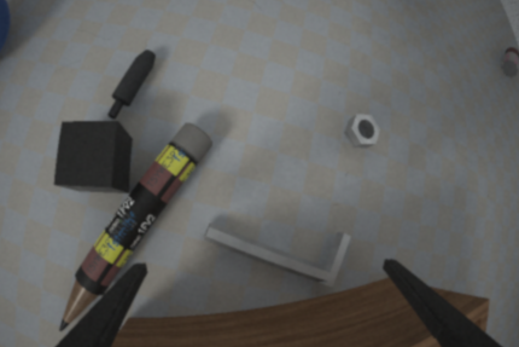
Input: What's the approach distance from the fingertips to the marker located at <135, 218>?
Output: about 2.7 cm
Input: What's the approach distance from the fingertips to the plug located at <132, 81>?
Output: about 6.1 cm
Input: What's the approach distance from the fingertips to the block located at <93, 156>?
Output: about 2.4 cm
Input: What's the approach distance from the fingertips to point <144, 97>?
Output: about 7.1 cm
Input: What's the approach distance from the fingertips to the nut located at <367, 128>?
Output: about 8.3 cm
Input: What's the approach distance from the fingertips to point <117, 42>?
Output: about 8.3 cm
